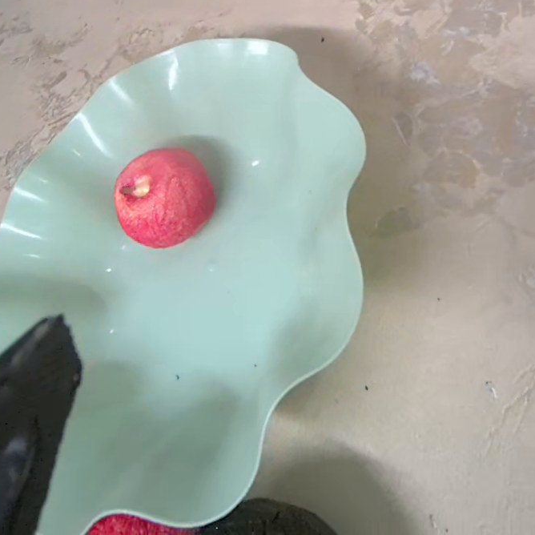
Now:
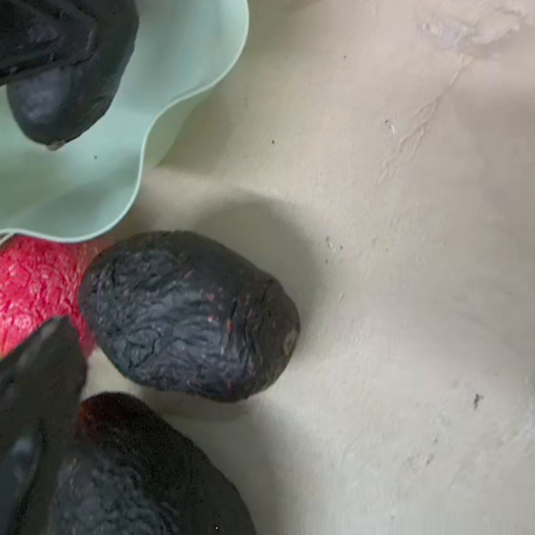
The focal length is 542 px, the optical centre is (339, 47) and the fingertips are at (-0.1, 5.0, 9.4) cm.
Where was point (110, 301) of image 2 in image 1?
out of view
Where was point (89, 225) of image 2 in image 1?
[199, 510]
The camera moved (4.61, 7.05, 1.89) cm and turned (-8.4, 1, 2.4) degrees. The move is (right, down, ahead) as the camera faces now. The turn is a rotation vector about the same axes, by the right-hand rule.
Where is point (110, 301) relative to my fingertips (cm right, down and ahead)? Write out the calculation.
Match in image 1: out of view, so can't triangulate
Depth by eye: about 20.0 cm
Right of the camera: about -8.5 cm
Down from the camera: about 8.8 cm
Offset = (right, down, depth) - fingertips = (-8.5, 8.8, 20.0) - (-0.1, 5.0, 9.4) = (-8.4, 3.8, 10.6) cm
Would the fingertips close on that exact spot? no
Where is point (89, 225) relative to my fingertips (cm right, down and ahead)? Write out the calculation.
Match in image 1: (199, 510)
Lens distortion: small, but non-square pixels can throw off triangulation
Depth by eye: about 21.1 cm
Right of the camera: about -9.8 cm
Down from the camera: about 6.5 cm
Offset = (right, down, depth) - fingertips = (-9.8, 6.5, 21.1) - (-0.1, 5.0, 9.4) = (-9.7, 1.5, 11.7) cm
Would the fingertips close on that exact spot? no
